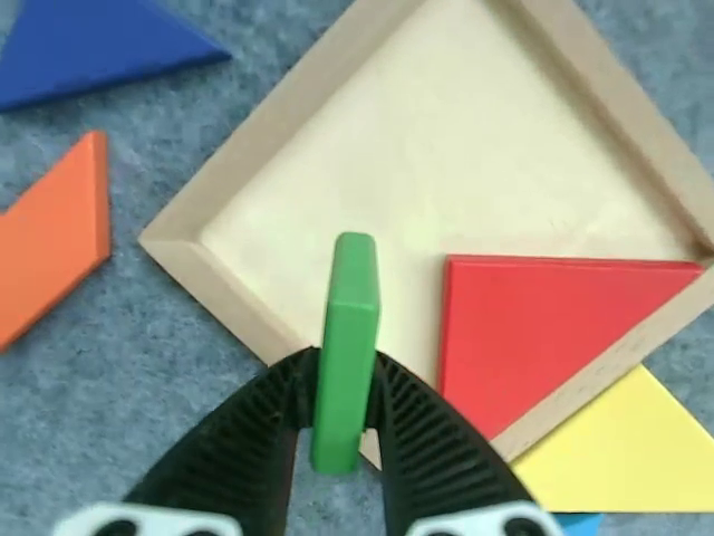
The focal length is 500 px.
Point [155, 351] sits 15.3 centimeters from the camera.
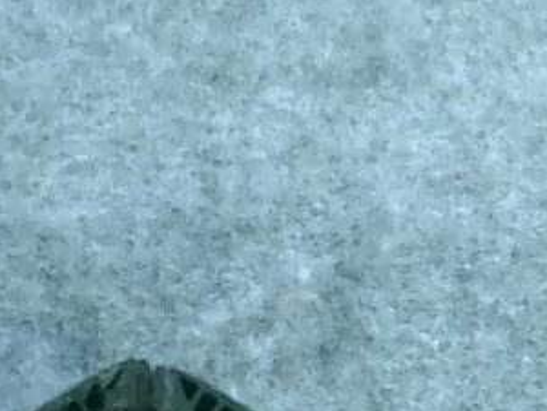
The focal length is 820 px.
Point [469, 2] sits 18.1 centimeters from the camera.
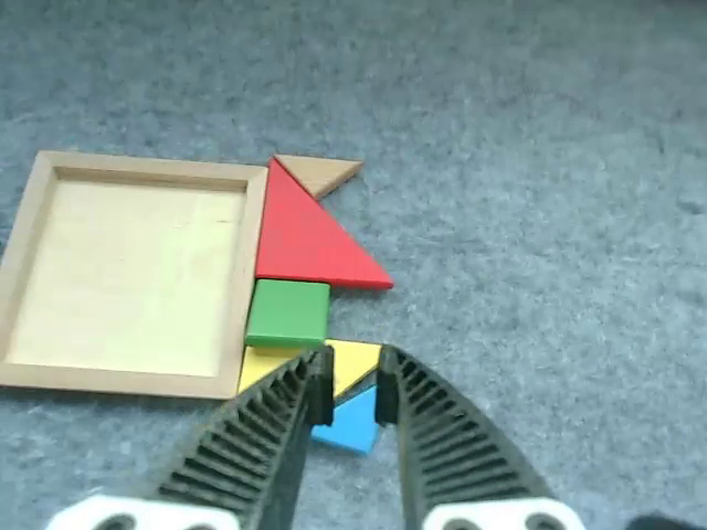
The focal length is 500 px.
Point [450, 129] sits 28.3 centimeters from the camera.
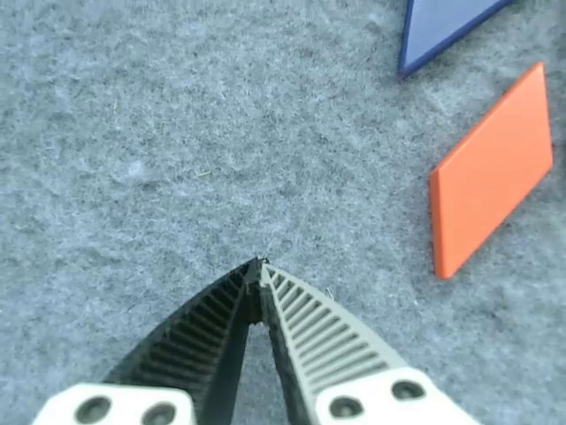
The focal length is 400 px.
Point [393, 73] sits 13.7 centimeters from the camera.
